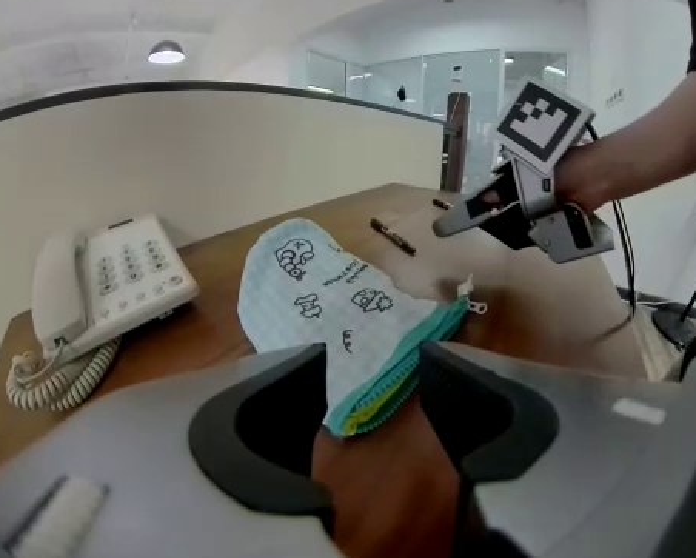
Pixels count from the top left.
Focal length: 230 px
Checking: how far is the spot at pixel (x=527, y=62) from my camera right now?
170.4 cm

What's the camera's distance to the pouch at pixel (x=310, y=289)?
19.0 cm

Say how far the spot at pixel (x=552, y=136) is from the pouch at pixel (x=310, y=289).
22.7 cm

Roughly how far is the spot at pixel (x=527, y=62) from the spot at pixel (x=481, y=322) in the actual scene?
398.1 cm

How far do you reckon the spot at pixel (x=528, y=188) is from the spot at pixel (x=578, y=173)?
5.1 cm

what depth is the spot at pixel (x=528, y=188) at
14.3 cm

